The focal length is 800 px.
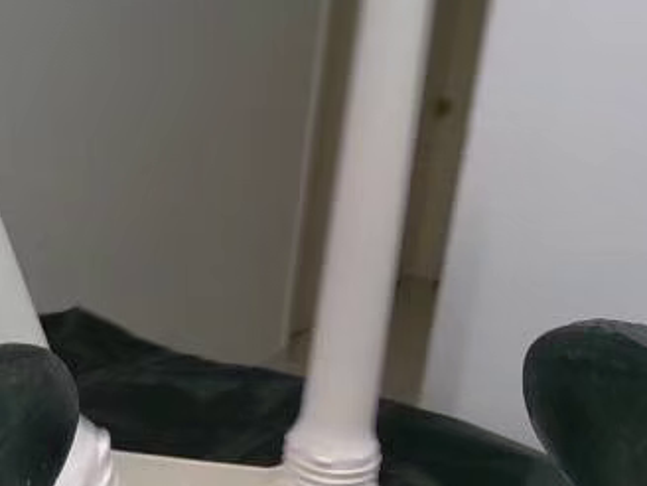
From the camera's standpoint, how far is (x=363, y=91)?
0.343 metres

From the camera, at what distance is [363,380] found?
34.9 centimetres

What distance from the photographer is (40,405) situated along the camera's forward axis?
0.085 m

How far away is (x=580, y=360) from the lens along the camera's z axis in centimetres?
9.4

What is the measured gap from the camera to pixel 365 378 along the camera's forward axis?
0.350 meters

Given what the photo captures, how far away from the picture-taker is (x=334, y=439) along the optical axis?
344 mm

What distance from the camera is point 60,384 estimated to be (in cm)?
9.2

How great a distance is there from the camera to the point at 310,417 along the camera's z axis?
34.8cm

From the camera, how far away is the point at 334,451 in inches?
13.52
